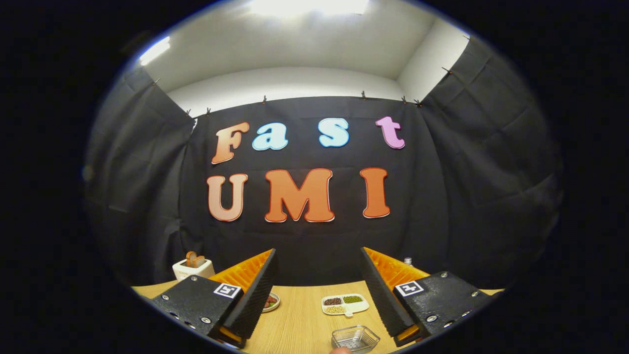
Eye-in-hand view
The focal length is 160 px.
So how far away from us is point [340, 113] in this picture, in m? 0.93 m
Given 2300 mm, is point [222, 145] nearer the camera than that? yes
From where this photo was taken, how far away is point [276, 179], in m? 0.83 m
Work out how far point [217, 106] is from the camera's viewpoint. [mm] 1477 mm
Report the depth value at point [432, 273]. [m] 0.66 m
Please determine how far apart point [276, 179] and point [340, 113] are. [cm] 59 cm
